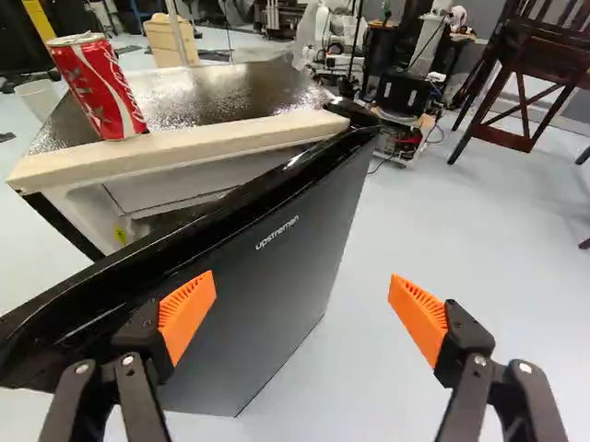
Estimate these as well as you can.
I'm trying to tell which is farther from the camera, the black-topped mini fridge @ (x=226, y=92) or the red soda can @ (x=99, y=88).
The black-topped mini fridge.

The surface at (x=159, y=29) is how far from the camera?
Roughly 253.5 centimeters.

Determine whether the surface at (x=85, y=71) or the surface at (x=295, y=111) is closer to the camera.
The surface at (x=85, y=71).

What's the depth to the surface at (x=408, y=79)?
Roughly 130.2 centimeters.

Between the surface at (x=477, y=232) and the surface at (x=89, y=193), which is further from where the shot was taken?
The surface at (x=477, y=232).

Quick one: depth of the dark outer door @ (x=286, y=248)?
Roughly 32.9 centimeters.

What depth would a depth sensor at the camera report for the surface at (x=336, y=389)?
Roughly 77.4 centimeters.

